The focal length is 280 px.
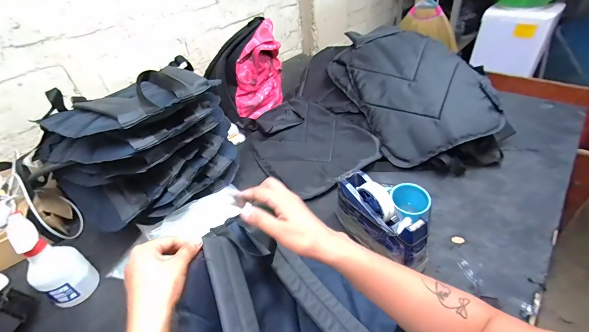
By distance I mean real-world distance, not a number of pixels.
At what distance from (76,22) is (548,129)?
1483mm

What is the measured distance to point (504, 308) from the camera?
456 millimetres

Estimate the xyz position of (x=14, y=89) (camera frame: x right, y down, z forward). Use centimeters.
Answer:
(-81.2, -22.0, 80.9)

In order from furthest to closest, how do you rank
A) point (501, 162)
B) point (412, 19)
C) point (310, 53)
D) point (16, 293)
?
point (412, 19) > point (310, 53) > point (501, 162) > point (16, 293)

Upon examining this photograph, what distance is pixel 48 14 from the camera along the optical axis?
2.661ft

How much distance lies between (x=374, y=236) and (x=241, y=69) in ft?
2.042

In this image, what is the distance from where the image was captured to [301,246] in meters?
0.317

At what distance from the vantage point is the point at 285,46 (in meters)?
1.500

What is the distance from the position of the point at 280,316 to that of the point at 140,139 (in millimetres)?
360

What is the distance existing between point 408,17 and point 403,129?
1.369 m

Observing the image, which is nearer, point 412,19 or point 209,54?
point 209,54

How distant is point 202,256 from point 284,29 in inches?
54.65

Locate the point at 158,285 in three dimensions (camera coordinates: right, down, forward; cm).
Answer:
(-14.2, 12.4, 29.1)

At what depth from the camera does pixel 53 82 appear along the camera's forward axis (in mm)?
866

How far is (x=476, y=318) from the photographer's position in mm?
303

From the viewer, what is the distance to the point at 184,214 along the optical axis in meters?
0.615

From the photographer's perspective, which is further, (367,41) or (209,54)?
(209,54)

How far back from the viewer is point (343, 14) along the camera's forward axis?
60.90 inches

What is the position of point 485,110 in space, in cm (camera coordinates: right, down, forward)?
(47.7, -13.9, 69.9)

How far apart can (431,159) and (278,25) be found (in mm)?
1067

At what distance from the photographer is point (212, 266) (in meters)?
0.358

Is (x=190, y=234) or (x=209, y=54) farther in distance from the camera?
(x=209, y=54)

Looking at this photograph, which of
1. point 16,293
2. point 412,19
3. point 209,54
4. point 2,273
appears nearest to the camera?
point 16,293
